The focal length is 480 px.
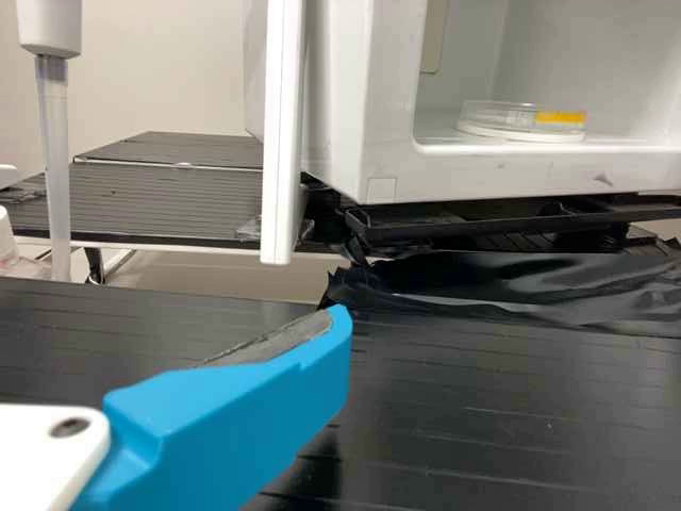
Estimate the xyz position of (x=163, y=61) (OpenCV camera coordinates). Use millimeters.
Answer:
(-330, -361, 898)

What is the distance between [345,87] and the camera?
0.931 ft

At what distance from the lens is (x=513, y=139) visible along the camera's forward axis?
1.154ft

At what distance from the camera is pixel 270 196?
307 millimetres

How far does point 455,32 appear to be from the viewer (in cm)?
54.5

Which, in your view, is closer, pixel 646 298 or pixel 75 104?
pixel 646 298

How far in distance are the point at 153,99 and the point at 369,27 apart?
0.79 metres

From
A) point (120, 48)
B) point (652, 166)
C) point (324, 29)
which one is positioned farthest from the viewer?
point (120, 48)

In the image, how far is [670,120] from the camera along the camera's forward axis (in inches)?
15.89

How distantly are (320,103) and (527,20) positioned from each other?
0.34m

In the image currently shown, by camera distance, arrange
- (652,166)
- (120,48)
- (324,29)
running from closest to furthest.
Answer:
(324,29) < (652,166) < (120,48)

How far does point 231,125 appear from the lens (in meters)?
0.93

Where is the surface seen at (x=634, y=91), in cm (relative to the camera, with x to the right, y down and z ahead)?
(26.3, -14.7, 43.0)

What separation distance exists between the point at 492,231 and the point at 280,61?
7.28 inches

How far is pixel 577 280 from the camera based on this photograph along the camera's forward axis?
0.34 m

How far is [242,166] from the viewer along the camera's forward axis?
0.59 metres

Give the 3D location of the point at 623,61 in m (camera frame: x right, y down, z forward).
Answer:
(0.257, -0.176, 0.437)

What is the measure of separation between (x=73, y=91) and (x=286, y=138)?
32.27 inches

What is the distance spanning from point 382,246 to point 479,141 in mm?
100

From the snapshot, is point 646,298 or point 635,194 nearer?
point 646,298

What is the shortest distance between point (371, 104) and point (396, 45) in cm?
3.3

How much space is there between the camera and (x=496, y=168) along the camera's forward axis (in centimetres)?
32.1
